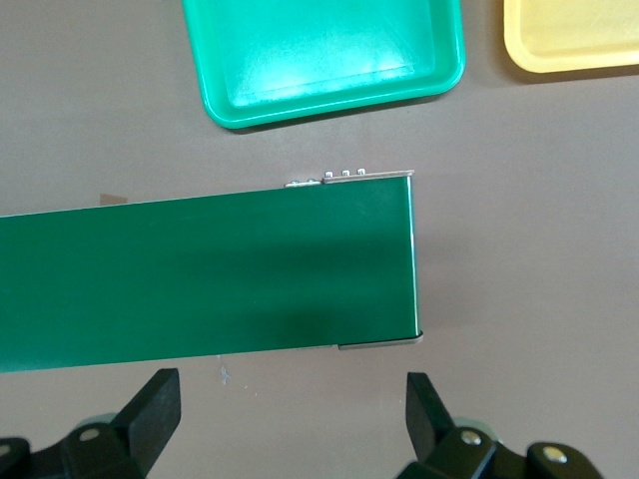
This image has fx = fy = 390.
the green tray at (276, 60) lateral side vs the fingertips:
Left
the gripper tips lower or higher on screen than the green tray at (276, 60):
Lower
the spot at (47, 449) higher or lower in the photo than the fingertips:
Lower
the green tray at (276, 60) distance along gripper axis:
9.7 inches
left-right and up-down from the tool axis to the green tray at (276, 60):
Left 1.3 inches, up 8.4 inches
